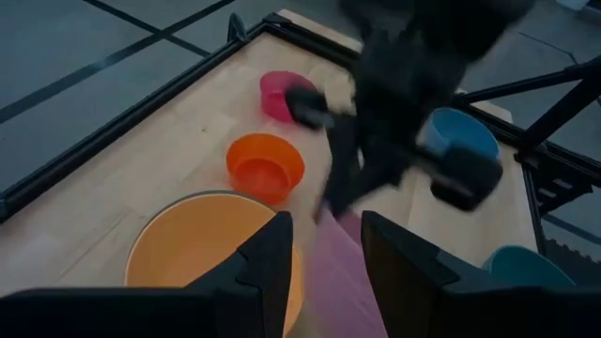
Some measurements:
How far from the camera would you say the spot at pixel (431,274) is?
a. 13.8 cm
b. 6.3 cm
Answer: b. 6.3 cm
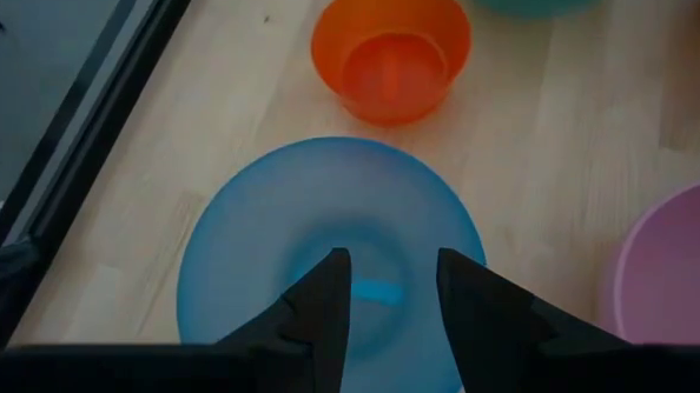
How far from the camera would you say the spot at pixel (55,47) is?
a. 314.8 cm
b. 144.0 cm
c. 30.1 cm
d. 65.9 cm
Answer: b. 144.0 cm
